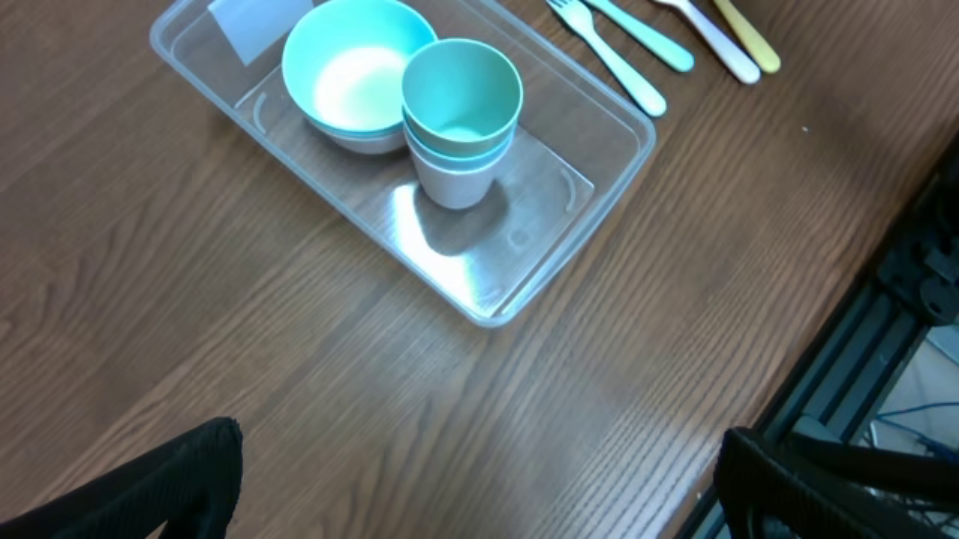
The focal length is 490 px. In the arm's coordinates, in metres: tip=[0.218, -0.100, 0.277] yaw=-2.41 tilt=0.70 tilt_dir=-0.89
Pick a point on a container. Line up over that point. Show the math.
Container: pixel (487, 252)
Where the gripper would land: (459, 404)
Gap right in the image ≈ 0.021 m
Gap up in the image ≈ 0.122 m
Image right, in the arm's axes = (cos(yaw), sin(yaw)) = (cos(-2.41), sin(-2.41)) = (-0.744, -0.668)
Image up, in the arm's axes = (-sin(yaw), cos(yaw)) = (0.668, -0.744)
Move = gap right × image right + gap up × image up = 0.021 × (-0.744, -0.668) + 0.122 × (0.668, -0.744) = (0.066, -0.105) m
Target = tip + move = (0.218, -0.100) + (0.066, -0.105) = (0.284, -0.205) m
Length of the move = √(0.066² + (-0.105)²) = 0.124 m
Lined up before moving (within 0.02 m)? 0.124 ≥ 0.02, so no
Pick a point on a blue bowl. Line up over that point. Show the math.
Blue bowl: pixel (354, 39)
Where the gripper would land: (459, 404)
Gap right in the image ≈ -0.096 m
Gap up in the image ≈ 0.296 m
Image right, in the arm's axes = (cos(yaw), sin(yaw)) = (cos(-2.41), sin(-2.41)) = (-0.744, -0.668)
Image up, in the arm's axes = (-sin(yaw), cos(yaw)) = (0.668, -0.744)
Move = gap right × image right + gap up × image up = -0.096 × (-0.744, -0.668) + 0.296 × (0.668, -0.744) = (0.269, -0.156) m
Target = tip + move = (0.218, -0.100) + (0.269, -0.156) = (0.487, -0.256) m
Length of the move = √(0.269² + (-0.156)²) = 0.311 m
Lined up before moving (within 0.02 m)? 0.311 ≥ 0.02, so no
